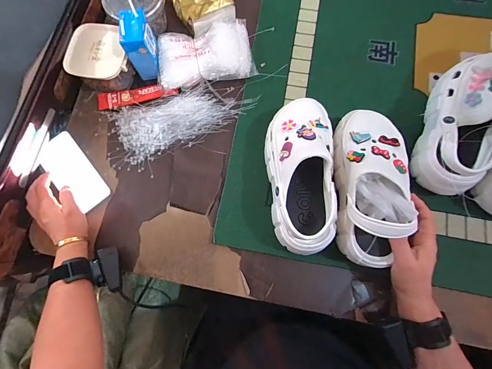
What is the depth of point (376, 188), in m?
0.39
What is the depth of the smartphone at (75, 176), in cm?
51.8
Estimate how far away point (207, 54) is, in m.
0.54
